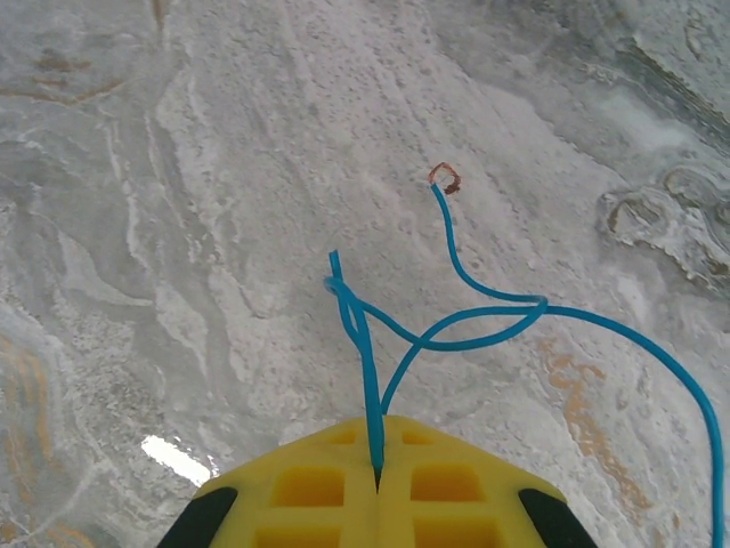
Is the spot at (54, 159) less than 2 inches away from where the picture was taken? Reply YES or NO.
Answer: NO
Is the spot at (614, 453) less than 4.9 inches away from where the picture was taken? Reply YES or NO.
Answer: NO
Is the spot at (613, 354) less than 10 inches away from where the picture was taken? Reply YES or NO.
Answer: YES
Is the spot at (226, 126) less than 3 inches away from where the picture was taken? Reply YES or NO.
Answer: NO
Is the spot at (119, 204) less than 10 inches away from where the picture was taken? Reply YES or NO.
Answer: YES
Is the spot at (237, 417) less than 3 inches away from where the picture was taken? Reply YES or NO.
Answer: NO
